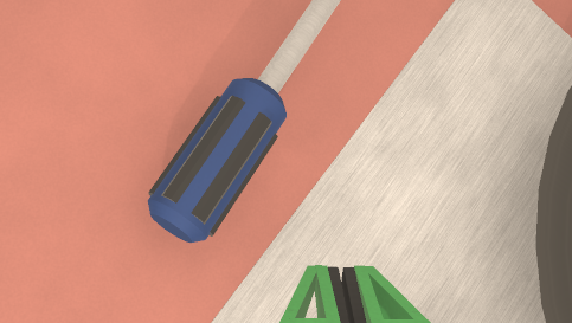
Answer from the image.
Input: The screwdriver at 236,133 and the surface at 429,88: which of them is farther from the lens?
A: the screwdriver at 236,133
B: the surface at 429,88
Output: B
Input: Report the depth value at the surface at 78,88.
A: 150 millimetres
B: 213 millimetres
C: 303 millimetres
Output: B
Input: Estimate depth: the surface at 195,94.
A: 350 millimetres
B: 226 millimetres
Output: B
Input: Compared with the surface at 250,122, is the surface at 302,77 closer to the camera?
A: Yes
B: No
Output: B
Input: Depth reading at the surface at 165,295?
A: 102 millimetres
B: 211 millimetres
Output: B
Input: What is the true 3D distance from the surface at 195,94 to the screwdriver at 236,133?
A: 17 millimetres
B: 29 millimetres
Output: B
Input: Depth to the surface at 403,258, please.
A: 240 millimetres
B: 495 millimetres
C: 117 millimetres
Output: A
